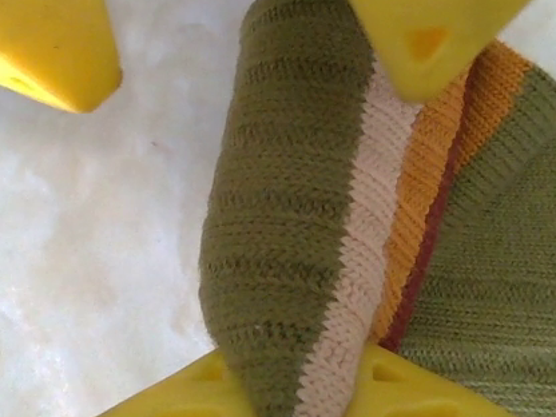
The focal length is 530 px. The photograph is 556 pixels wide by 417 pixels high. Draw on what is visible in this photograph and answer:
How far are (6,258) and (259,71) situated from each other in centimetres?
7.7

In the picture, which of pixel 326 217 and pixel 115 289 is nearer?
pixel 326 217

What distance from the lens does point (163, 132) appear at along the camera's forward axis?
0.131 metres

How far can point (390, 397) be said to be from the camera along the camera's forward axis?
7.4 centimetres

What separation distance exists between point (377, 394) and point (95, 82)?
0.082 meters

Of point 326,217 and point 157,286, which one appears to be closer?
point 326,217

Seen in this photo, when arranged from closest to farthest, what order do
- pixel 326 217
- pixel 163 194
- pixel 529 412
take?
pixel 326 217 → pixel 529 412 → pixel 163 194

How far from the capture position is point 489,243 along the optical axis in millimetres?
114

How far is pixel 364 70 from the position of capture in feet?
0.286

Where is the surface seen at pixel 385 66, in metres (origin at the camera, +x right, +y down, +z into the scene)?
(0.012, -0.016, 0.060)

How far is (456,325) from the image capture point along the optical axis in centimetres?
10.8

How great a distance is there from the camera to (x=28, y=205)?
12.7 cm

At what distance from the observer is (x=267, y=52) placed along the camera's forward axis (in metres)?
0.092

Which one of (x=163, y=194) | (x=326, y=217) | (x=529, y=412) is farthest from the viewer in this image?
(x=163, y=194)

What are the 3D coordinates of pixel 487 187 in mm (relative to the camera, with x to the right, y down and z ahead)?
(45, -5, 114)

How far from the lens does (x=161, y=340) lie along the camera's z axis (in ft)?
0.377

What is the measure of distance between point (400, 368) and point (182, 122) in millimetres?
81

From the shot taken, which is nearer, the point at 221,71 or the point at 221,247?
the point at 221,247

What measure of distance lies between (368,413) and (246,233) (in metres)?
0.030

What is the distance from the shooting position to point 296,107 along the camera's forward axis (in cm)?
8.6

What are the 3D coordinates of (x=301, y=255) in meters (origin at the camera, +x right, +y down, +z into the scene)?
(0.003, 0.007, 0.077)
